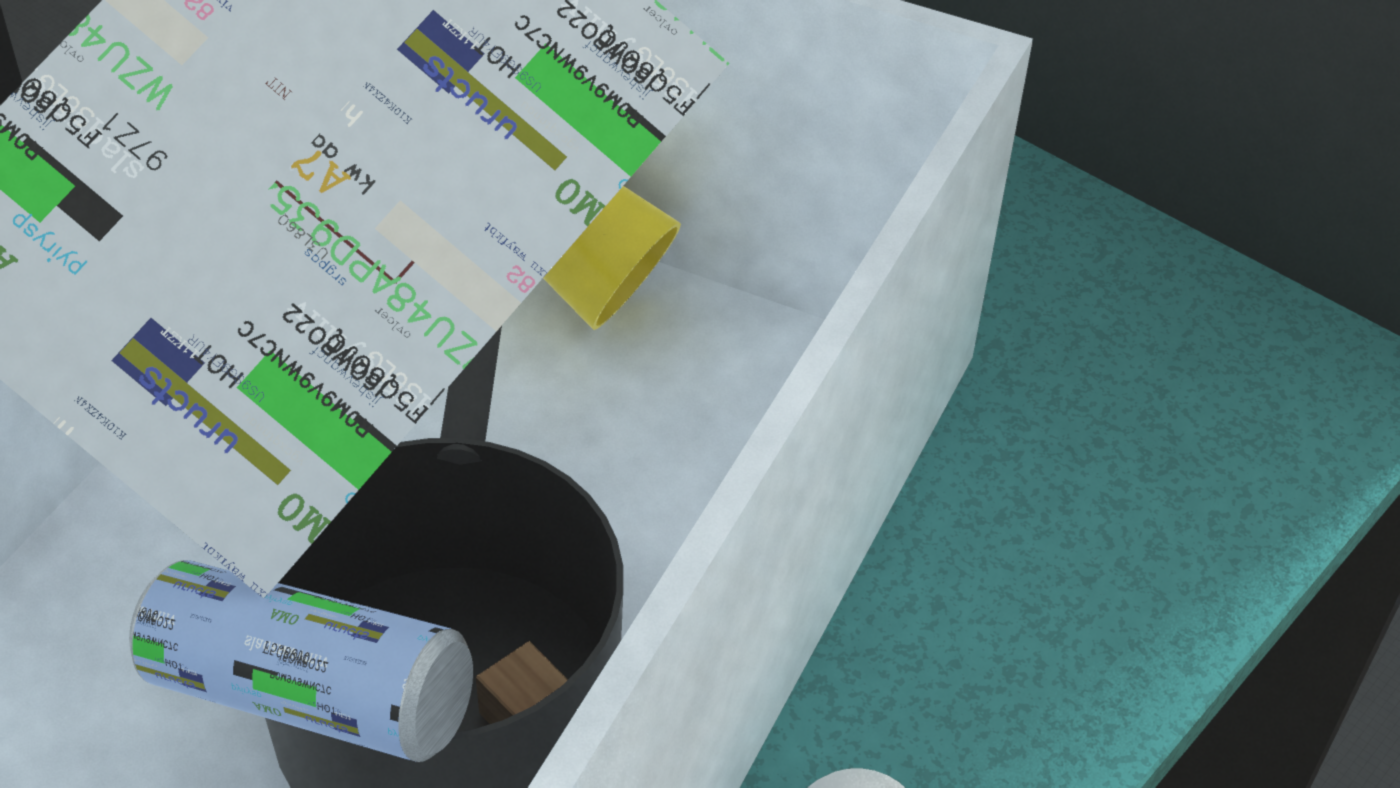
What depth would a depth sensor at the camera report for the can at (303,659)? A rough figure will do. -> 73 cm
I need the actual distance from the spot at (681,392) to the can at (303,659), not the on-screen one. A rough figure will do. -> 36 cm
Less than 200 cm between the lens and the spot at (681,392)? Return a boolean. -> true
